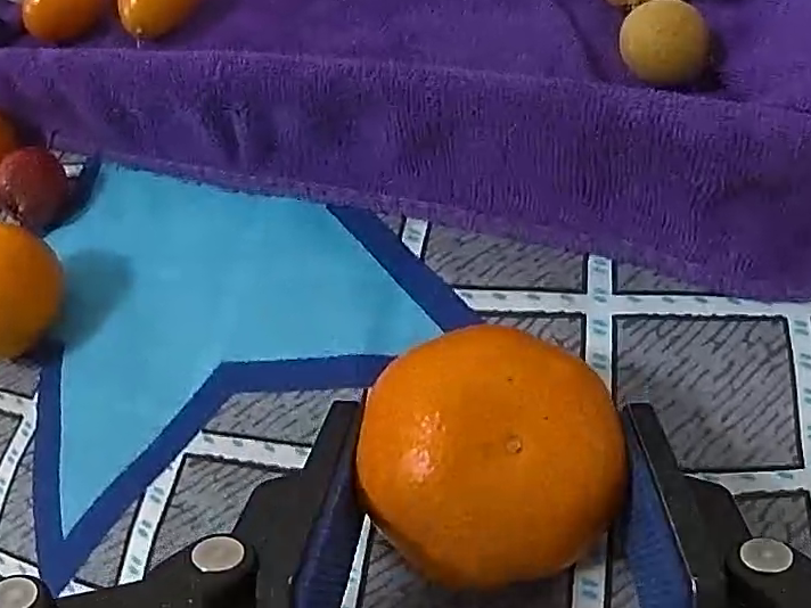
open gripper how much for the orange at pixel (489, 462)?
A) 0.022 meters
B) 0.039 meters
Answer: B)
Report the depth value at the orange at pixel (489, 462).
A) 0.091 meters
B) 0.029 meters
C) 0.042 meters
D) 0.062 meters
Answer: A)
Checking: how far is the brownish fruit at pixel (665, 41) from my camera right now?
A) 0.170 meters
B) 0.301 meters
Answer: A)
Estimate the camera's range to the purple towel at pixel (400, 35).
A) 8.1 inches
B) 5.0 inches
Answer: A)
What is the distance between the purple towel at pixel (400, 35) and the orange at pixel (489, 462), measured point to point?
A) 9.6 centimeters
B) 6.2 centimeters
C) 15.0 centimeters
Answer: C)
